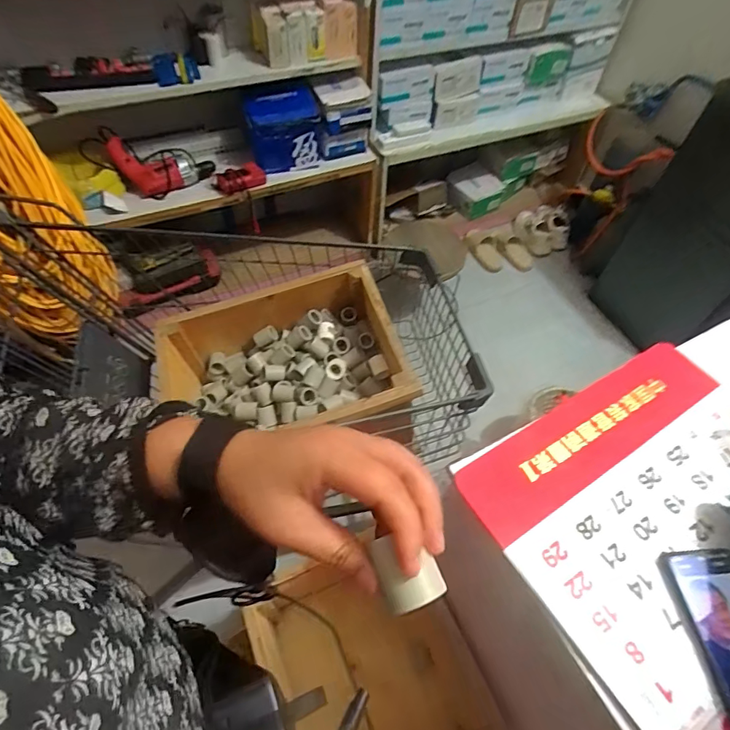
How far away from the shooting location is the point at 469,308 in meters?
1.961

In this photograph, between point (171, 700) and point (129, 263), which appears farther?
point (129, 263)

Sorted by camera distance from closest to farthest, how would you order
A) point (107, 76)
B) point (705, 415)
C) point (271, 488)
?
point (271, 488)
point (705, 415)
point (107, 76)

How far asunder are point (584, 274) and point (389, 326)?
1.421 m

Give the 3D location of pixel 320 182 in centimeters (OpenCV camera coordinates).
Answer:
(-15.1, -62.1, 158.6)

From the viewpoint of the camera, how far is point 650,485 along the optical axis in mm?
570

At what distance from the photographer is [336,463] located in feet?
0.774

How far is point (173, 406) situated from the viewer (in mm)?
296

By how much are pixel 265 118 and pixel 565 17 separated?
42.07 inches

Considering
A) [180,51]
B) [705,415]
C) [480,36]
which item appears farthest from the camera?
[480,36]

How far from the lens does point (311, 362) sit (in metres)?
0.876

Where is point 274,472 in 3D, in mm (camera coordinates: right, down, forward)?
(-48, 57, 245)

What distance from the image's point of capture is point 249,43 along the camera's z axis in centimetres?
132.5

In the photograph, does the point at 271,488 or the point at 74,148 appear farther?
the point at 74,148

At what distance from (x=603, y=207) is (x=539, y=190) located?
15.92 inches

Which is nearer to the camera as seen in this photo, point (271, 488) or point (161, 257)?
point (271, 488)

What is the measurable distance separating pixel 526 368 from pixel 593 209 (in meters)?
0.699

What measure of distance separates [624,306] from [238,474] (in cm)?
183.2

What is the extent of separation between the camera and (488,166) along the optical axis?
6.514 feet

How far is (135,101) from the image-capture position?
3.997ft

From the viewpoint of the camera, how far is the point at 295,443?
0.249 metres

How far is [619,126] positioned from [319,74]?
1138 mm

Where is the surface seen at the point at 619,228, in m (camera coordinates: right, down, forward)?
(0.944, -0.507, 1.730)
